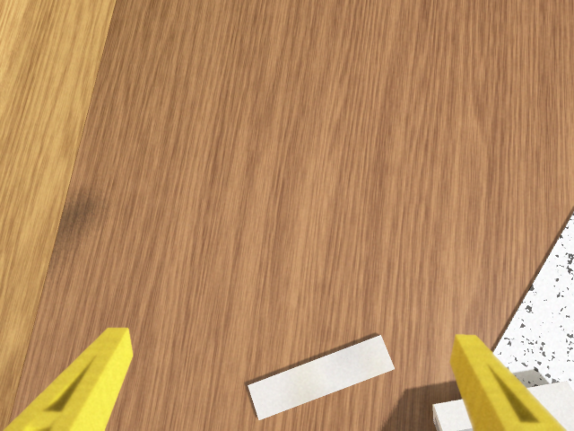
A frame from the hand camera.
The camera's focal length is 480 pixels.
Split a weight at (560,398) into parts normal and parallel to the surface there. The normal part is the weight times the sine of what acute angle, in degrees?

52

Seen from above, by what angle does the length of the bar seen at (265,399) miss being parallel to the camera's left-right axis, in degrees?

20

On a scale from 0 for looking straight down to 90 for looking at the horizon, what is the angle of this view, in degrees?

16

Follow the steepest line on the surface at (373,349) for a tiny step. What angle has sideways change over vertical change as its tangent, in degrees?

90

